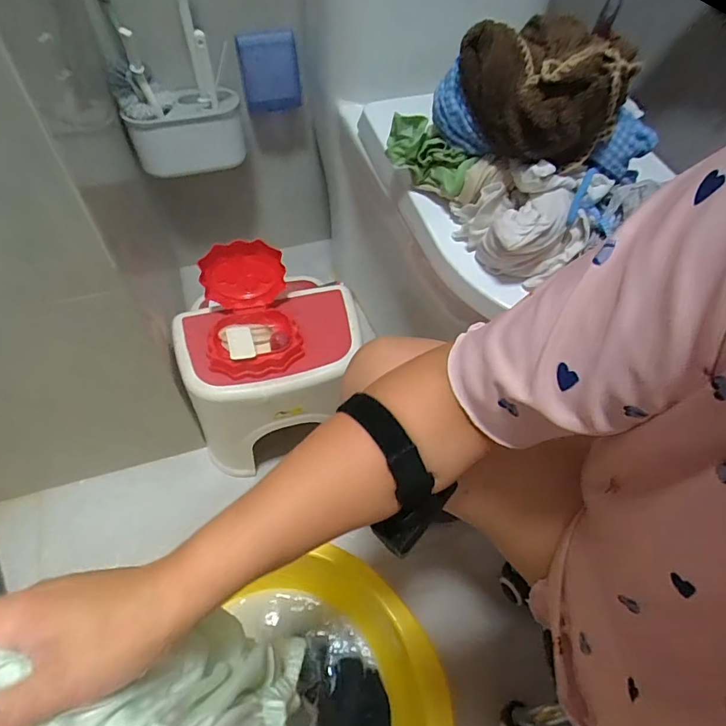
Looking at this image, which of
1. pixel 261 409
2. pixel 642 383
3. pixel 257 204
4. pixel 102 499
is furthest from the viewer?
pixel 257 204

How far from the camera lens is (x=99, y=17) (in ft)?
2.15

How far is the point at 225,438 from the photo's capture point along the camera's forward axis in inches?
28.77

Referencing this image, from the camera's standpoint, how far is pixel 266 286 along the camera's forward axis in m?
0.71

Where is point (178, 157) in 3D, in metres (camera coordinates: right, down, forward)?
(-0.325, -0.362, 0.815)

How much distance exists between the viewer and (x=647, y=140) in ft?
1.50

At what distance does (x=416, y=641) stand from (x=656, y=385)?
45.3 centimetres

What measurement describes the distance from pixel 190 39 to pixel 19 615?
0.76 m

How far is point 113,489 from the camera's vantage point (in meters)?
0.81

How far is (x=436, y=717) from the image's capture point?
50.7 cm

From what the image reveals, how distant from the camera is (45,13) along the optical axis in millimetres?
597

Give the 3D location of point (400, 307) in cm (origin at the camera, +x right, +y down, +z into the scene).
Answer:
(6.9, -10.4, 86.8)

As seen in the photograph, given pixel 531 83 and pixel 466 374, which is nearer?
pixel 466 374

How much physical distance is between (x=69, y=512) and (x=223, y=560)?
680 mm

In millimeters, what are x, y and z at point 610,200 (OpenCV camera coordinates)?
(241, -158, 453)

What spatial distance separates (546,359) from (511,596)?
22.91 inches

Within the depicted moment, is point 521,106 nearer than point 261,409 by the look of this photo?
Yes

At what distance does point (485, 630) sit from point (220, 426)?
494 mm

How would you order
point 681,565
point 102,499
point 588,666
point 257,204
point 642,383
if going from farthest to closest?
1. point 257,204
2. point 102,499
3. point 588,666
4. point 681,565
5. point 642,383

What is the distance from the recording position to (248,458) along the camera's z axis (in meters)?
0.77

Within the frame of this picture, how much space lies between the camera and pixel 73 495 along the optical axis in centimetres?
78.1

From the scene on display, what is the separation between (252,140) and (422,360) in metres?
0.79

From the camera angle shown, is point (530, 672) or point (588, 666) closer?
point (588, 666)
